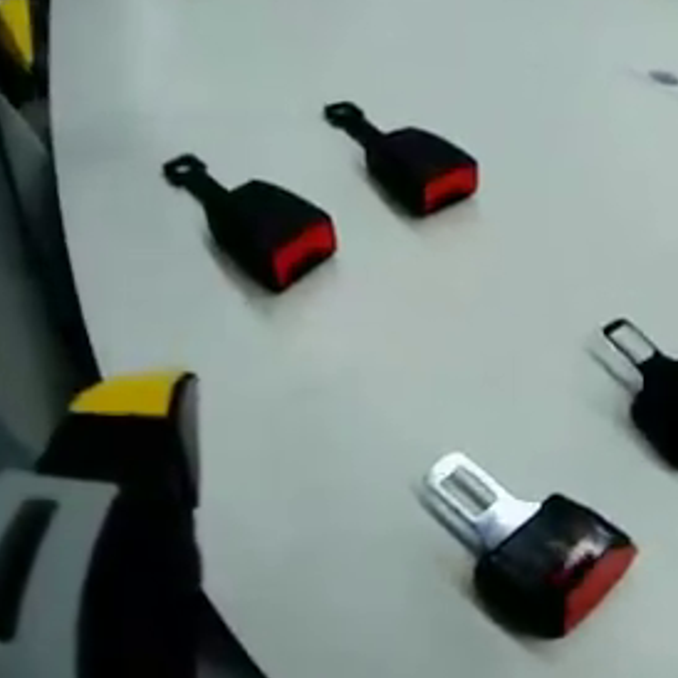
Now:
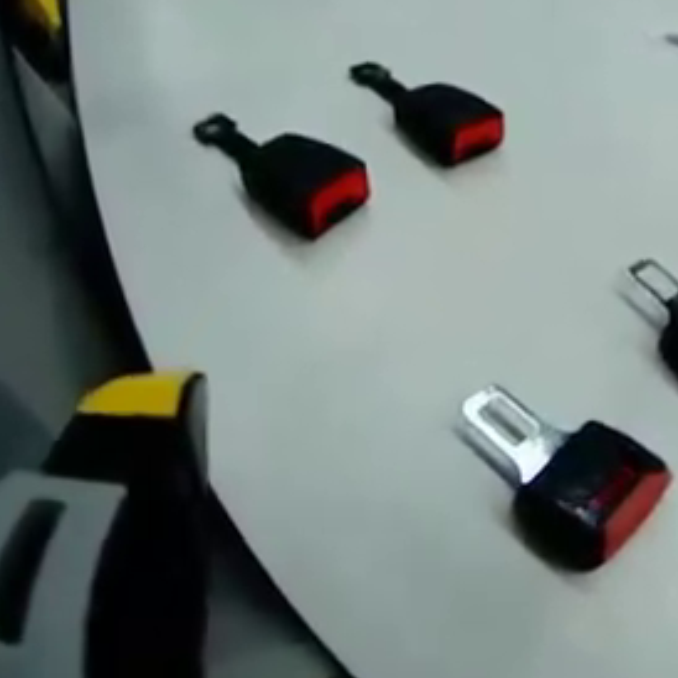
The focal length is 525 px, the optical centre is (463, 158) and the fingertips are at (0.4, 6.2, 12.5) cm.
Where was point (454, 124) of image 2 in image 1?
[425, 173]
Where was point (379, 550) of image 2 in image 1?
[341, 613]
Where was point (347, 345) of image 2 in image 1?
[310, 406]
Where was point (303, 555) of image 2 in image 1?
[265, 615]
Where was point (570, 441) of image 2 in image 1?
[533, 513]
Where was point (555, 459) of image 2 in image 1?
[518, 529]
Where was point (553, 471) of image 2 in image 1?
[515, 541]
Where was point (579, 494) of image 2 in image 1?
[542, 565]
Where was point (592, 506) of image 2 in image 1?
[555, 577]
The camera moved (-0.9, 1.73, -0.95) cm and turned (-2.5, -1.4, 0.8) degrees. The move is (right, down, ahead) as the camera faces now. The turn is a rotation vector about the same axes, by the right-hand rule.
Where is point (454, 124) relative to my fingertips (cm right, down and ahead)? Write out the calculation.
Match in image 1: (425, 173)
Lens distortion: small
Corrected for the turn = (425, 173) rotated by (2.5, 1.4, -0.8) degrees = (438, 151)
Disparity in y = 151 - 124 = 27 px
Pixels from centre = 151 - 158 = -7 px
Depth = (focal length × move down - pixels from centre × move ahead) / disparity = (525 × 1.73 - (-7) × (-0.95)) / 27 = (908.25 - 6.65) / 27 = 901.6 / 27 = 33.4 cm
Right of the camera = (x - centre x) × depth / focal length = (454 - 463) × 33.4 / 525 = -0.6 cm
Down from the camera = (y - centre y) × depth / focal length = (124 - 158) × 33.4 / 525 = -2.2 cm
Offset = (right, down, depth) - fingertips = (-0.6, -2.2, 33.4) - (0.4, 6.2, 12.5) = (-1.0, -8.4, 20.9) cm
Between the fingers? no
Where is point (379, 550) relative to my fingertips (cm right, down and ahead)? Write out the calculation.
Match in image 1: (341, 613)
Lens distortion: too large to triangulate
Estimated depth ≈ 15.0 cm
Right of the camera ≈ -3.1 cm
Down from the camera ≈ 14.3 cm
Offset = (right, down, depth) - fingertips = (-3.1, 14.3, 15.0) - (0.4, 6.2, 12.5) = (-3.5, 8.1, 2.5) cm
Between the fingers? no
